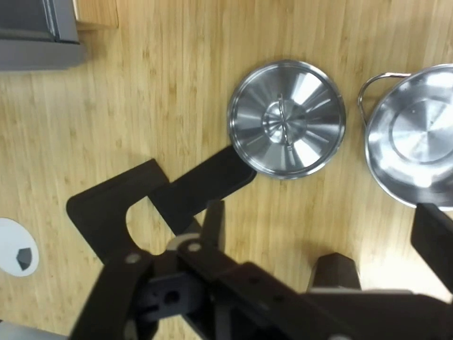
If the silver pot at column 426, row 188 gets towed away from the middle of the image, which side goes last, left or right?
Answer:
left
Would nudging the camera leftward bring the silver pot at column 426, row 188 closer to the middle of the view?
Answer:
no
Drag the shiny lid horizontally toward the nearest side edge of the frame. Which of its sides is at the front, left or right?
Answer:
right
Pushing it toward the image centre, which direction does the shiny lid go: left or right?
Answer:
left
